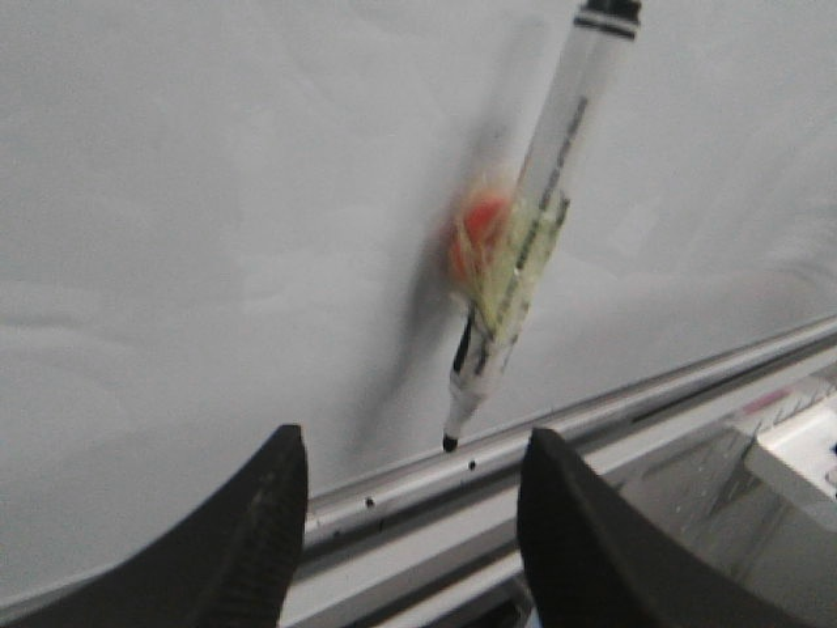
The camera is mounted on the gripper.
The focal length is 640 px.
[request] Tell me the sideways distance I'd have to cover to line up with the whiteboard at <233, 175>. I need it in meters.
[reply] 0.037 m to the left or so.
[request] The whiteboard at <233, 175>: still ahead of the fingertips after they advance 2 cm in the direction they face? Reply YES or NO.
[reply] YES
